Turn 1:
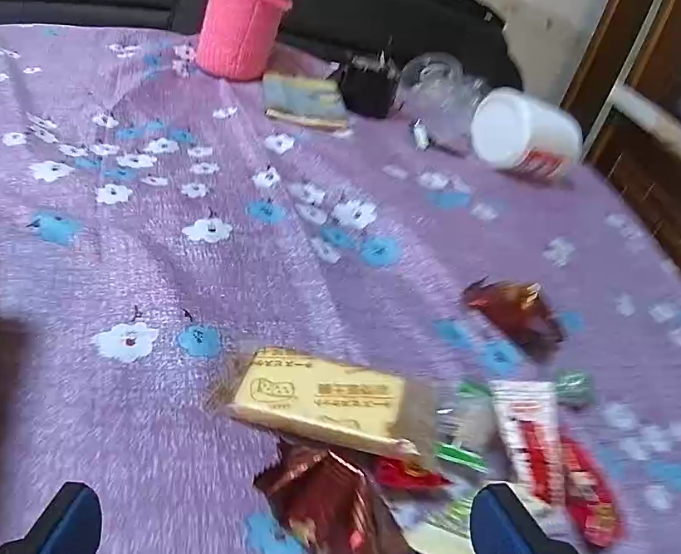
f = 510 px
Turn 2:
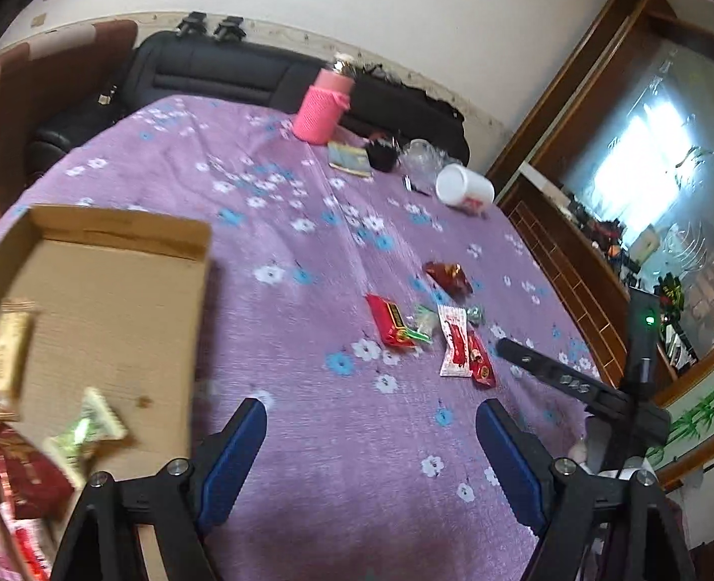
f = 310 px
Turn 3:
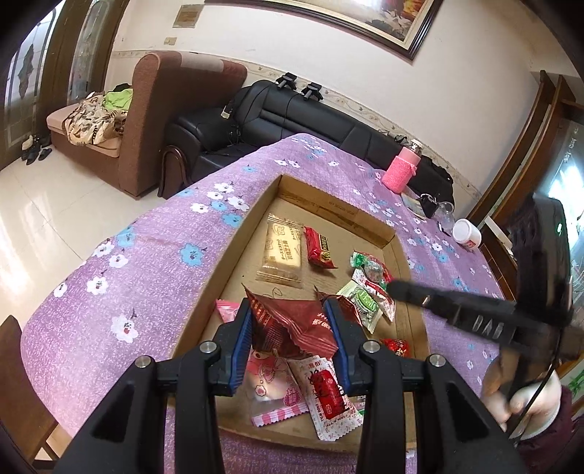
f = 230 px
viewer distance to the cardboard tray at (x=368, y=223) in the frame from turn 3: 33.3 centimeters
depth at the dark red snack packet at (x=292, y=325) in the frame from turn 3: 10.3 centimeters
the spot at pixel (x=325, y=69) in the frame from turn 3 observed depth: 134.6 centimeters
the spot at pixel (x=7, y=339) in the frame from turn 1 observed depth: 18.4 centimeters
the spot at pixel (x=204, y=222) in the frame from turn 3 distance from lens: 22.3 centimeters
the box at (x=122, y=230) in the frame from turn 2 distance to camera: 21.0 centimeters
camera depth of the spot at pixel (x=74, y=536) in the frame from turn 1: 8.3 centimeters
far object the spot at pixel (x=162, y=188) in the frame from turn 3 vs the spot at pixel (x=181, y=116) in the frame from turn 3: the spot at pixel (x=162, y=188) in the frame from turn 3
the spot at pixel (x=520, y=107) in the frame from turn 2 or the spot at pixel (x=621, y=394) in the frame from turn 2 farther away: the spot at pixel (x=520, y=107) in the frame from turn 2
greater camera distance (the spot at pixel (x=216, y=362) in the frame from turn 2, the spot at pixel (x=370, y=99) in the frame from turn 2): the spot at pixel (x=370, y=99) in the frame from turn 2
